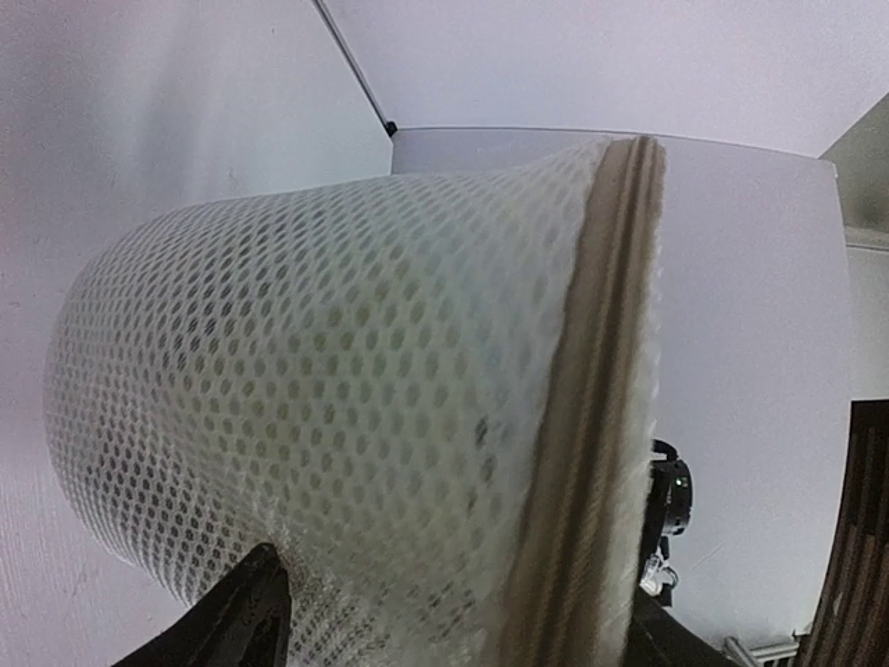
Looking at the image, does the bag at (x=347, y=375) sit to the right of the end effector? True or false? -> false
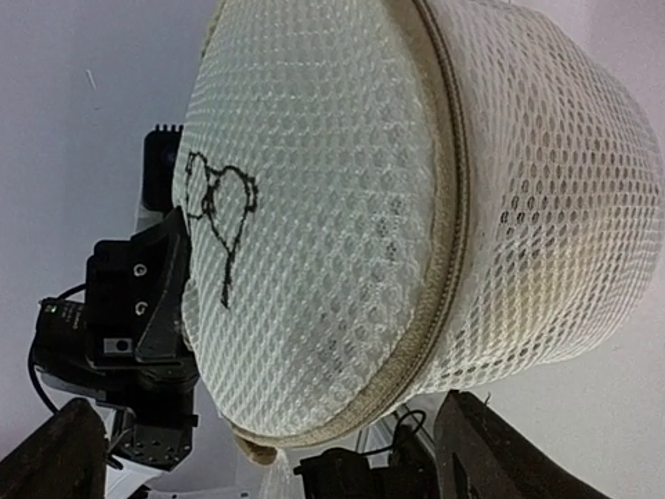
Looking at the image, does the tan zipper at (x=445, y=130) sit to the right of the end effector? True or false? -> true
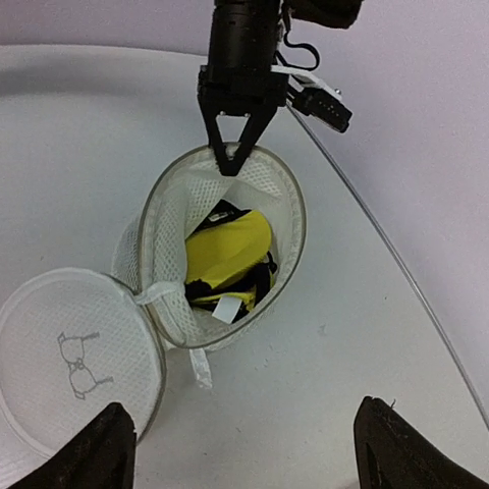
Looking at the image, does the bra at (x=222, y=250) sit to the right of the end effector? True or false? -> false
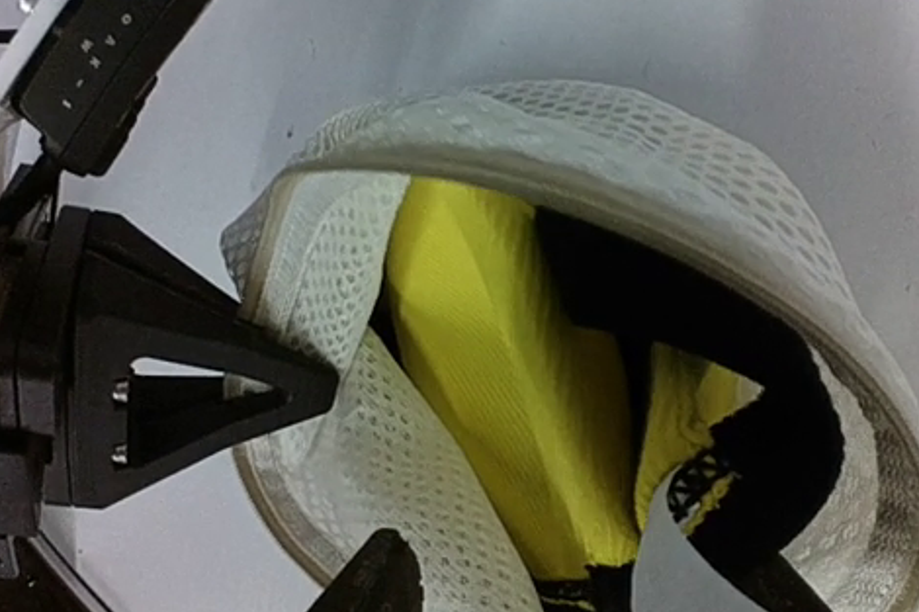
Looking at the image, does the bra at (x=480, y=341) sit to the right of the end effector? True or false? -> false
